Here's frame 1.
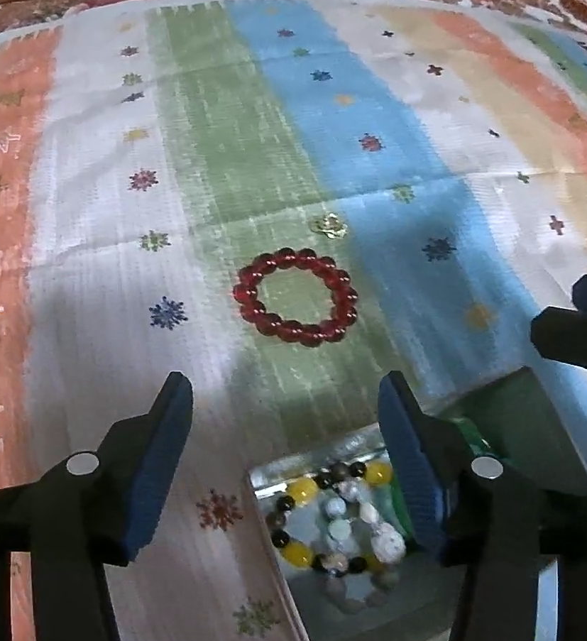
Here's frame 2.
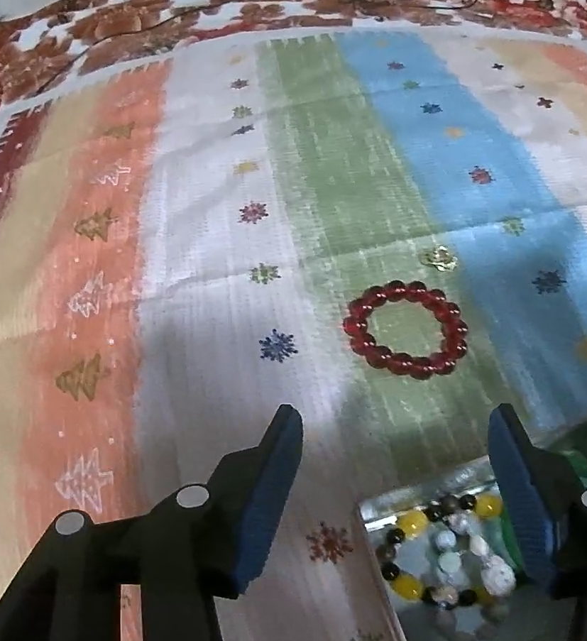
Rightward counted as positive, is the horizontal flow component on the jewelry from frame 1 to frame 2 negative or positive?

Positive.

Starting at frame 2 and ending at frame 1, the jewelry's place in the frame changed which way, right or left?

Left.

